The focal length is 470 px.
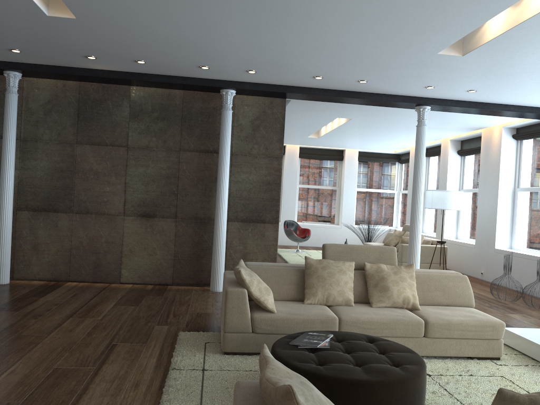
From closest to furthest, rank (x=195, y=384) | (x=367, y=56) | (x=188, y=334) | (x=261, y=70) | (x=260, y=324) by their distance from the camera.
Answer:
(x=195, y=384)
(x=260, y=324)
(x=188, y=334)
(x=367, y=56)
(x=261, y=70)

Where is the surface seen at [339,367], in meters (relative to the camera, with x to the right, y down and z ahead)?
(0.42, 1.01, 2.86)

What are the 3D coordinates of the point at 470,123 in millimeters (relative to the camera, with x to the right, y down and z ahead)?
(3751, -1478, 8765)

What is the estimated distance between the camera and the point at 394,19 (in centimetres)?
408

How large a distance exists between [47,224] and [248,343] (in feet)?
13.6

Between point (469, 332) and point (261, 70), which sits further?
point (261, 70)

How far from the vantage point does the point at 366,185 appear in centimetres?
1461

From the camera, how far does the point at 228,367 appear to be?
3.70 meters

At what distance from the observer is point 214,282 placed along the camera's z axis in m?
6.70

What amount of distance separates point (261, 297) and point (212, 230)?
3.06 m

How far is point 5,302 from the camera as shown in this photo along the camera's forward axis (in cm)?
539

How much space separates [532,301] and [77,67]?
7.57 m

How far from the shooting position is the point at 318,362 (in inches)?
118

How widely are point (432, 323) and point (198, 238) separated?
12.5 feet

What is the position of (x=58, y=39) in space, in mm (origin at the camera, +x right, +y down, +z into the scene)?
(-2340, -1803, 5182)

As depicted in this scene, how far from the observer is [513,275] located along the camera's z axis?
836cm

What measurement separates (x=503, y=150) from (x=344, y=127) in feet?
10.3

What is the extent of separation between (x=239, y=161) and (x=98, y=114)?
7.03ft

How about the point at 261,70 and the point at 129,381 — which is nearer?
the point at 129,381

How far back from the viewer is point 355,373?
281 centimetres

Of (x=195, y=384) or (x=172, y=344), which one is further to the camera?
(x=172, y=344)

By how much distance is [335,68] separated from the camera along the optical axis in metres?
5.68

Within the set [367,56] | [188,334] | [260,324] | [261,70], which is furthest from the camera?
[261,70]
